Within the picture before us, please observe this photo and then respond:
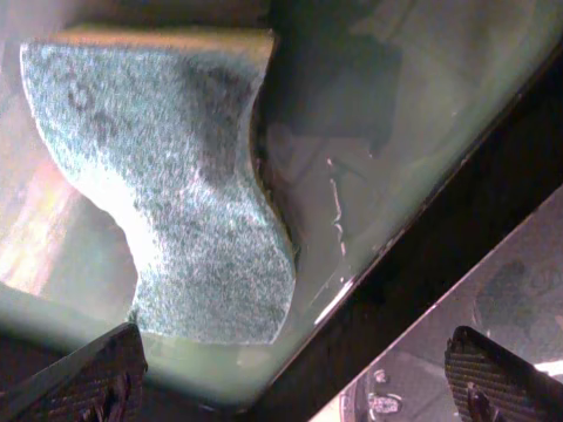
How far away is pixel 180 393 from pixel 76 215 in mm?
125

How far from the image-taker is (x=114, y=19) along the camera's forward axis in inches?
4.77

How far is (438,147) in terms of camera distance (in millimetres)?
138

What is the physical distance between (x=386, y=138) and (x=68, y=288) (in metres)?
0.161

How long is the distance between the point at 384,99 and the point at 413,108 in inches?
0.43

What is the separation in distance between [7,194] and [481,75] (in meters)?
0.185

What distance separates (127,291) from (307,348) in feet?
0.305

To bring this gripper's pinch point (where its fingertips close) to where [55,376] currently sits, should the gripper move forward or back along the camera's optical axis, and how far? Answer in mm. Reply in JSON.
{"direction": "back", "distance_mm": 28}

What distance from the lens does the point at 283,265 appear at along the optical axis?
0.137 metres

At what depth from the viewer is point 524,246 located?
160 millimetres

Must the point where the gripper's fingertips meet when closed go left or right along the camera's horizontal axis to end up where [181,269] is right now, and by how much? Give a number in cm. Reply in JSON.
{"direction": "left", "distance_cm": 3.8}

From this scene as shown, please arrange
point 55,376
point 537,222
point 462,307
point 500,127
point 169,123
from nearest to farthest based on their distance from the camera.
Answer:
point 55,376 → point 169,123 → point 500,127 → point 537,222 → point 462,307

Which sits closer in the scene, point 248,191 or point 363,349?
point 248,191

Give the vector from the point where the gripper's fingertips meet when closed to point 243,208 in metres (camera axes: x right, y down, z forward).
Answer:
(-0.015, -0.035, 0.027)

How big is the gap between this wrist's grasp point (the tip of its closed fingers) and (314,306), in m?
0.089

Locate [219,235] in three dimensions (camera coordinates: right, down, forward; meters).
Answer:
(-0.020, 0.008, 0.128)

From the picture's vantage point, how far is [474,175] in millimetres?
134

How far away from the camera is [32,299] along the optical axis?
0.189m

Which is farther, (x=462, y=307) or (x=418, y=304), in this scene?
(x=462, y=307)

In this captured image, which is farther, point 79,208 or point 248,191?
point 79,208

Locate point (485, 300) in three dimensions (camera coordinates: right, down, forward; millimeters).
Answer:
(97, 43, 176)

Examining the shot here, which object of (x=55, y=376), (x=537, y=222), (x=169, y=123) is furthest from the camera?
(x=537, y=222)

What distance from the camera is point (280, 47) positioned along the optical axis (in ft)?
0.401

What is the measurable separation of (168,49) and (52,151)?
0.049 meters

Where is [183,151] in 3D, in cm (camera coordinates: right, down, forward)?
(-2.8, -1.7, 10.9)

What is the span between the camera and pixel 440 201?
14.6cm

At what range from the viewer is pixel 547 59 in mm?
119
